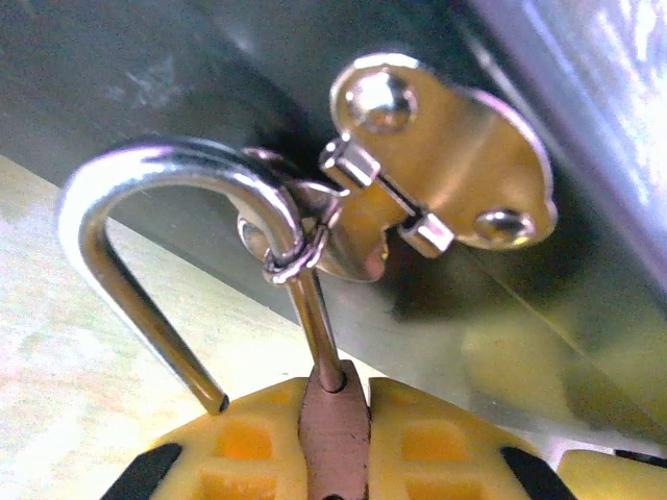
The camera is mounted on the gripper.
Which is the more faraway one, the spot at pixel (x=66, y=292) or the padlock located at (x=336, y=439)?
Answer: The spot at pixel (x=66, y=292) is further.
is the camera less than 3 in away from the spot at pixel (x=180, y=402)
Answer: No
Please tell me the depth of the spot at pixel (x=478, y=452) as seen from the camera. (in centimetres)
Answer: Depth: 6.1 cm.
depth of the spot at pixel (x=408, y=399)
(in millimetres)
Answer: Close to 79 mm.
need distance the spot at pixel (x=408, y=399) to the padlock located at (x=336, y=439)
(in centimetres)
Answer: Just about 2.0 cm.
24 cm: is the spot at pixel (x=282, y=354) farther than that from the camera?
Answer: No
